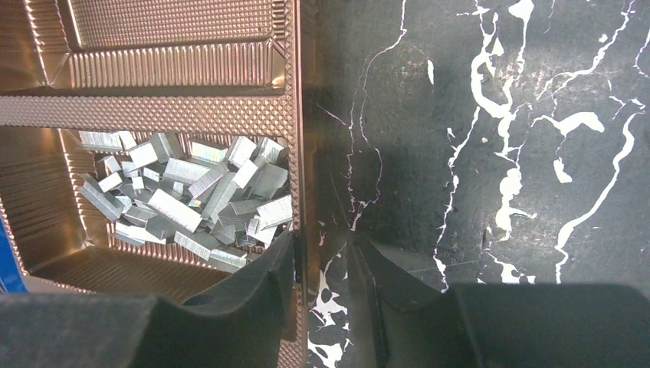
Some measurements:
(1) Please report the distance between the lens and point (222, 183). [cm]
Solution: 18.0 cm
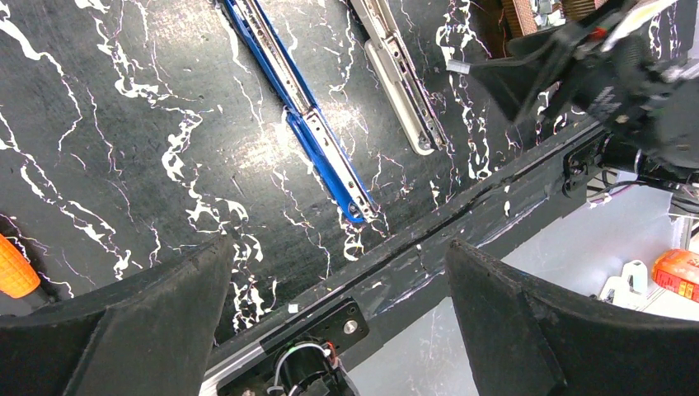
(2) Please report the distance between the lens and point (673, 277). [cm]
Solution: 80.5 cm
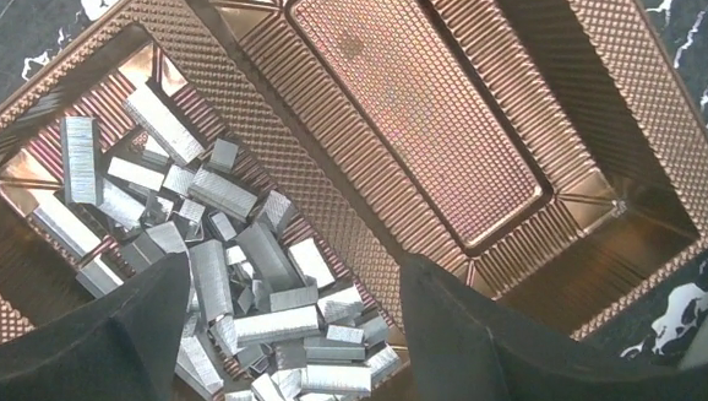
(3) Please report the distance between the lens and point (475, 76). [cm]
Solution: 22.3 cm
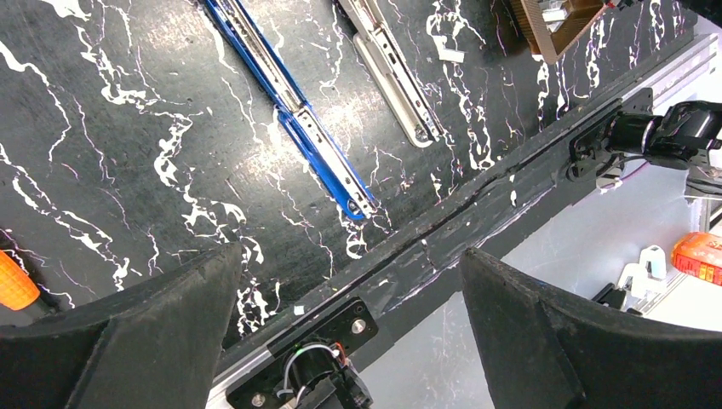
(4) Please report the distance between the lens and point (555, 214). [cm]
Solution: 61.0 cm
